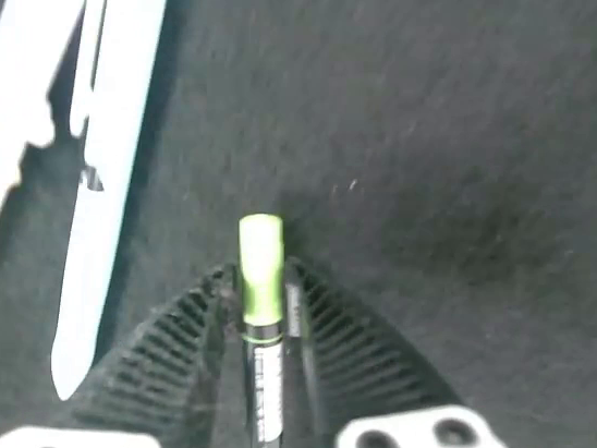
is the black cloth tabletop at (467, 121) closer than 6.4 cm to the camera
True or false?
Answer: False.
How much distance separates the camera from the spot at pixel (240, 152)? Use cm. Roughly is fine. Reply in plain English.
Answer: From the lens, the spot at pixel (240, 152) is about 12 cm away.
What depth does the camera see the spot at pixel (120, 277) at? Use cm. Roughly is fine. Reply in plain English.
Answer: The z-distance from the camera to the spot at pixel (120, 277) is 14 cm.
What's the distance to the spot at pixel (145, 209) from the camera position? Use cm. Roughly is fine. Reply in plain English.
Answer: The camera is separated from the spot at pixel (145, 209) by 13 cm.
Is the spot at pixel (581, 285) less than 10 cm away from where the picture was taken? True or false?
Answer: False.
